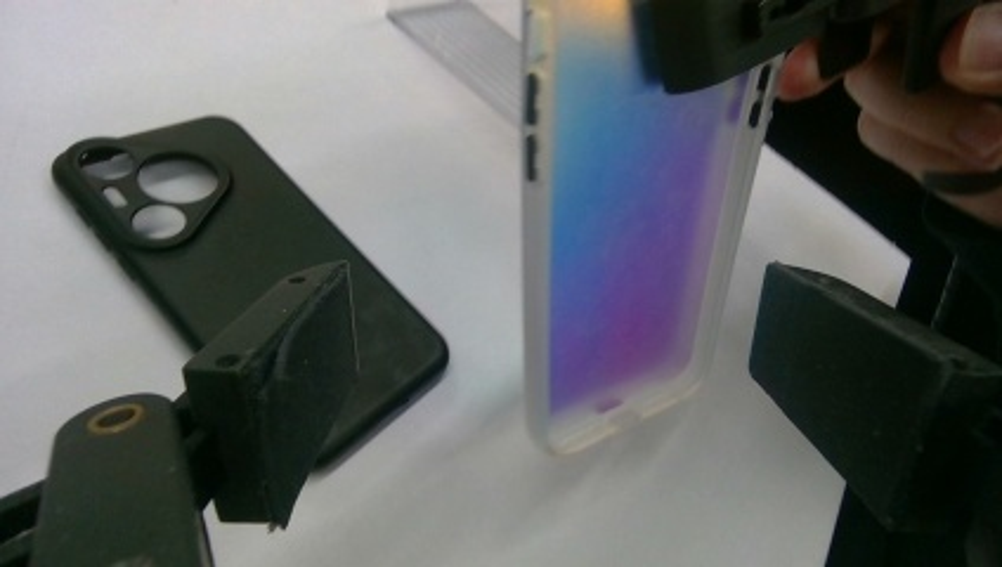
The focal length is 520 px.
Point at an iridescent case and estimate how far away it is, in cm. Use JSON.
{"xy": [641, 154], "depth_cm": 13.3}
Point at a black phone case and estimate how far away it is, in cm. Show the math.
Pixel: (256, 235)
Edge pixels: (181, 331), (313, 206)
Apparent size = √((313 − 181)² + (331 − 206)²) = 182 px
Actual size ≈ 7.6 cm
Depth = focal length × actual size ÷ apparent size = 520 × 7.6 ÷ 182 = 21.7 cm
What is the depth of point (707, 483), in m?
0.234
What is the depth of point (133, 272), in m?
0.187
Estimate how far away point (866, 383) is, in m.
0.080
